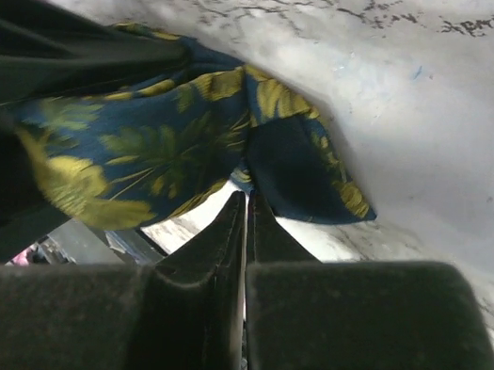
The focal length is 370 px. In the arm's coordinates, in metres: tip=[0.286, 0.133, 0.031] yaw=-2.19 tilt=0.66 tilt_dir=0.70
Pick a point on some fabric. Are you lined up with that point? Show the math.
Fabric: pixel (130, 157)
Where the gripper would land, going straight down: (262, 184)
Offset right in the picture ≈ -0.017 m
Offset up in the picture ≈ 0.037 m
Picture right, in the arm's axes = (cos(yaw), sin(yaw)) = (cos(-2.19), sin(-2.19)) = (-0.580, -0.814)
Picture up, in the arm's axes = (-sin(yaw), cos(yaw)) = (0.814, -0.580)
Move = offset right * picture right + offset up * picture up = -0.017 * (-0.580, -0.814) + 0.037 * (0.814, -0.580) = (0.040, -0.008) m
New position = tip + move = (0.286, 0.133) + (0.040, -0.008) = (0.326, 0.125) m
Length of the move = sqrt(0.040^2 + (-0.008)^2) = 0.041 m
Lined up (within 0.02 m)? 0.041 >= 0.02, so no
